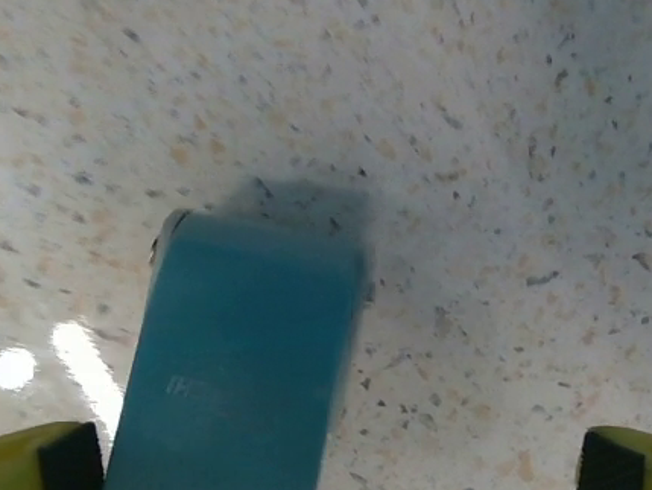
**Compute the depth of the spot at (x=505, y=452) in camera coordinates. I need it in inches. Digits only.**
5.5

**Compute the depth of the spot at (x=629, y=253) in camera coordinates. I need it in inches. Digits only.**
5.5

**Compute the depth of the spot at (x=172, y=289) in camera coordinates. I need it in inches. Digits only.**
3.7

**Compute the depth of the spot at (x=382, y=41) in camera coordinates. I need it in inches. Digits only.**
5.3

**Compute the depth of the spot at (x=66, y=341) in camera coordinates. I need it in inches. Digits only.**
5.4

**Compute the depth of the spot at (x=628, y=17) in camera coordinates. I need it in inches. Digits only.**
5.3

